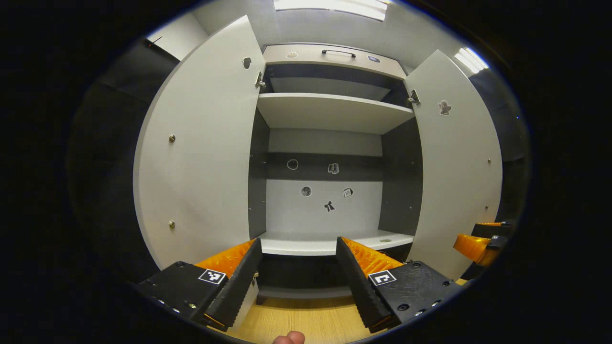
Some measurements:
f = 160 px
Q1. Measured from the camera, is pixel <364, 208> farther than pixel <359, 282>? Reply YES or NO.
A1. YES

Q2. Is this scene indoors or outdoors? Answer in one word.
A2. Indoors

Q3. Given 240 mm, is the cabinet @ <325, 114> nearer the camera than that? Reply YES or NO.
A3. NO

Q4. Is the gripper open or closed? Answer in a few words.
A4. It is open.

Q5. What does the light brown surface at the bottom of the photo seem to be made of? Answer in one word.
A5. Wood

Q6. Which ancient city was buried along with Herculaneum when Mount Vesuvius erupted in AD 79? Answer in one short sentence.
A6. The city of Pompeii was buried in that eruption.

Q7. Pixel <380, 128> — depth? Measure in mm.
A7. roughly 449 mm

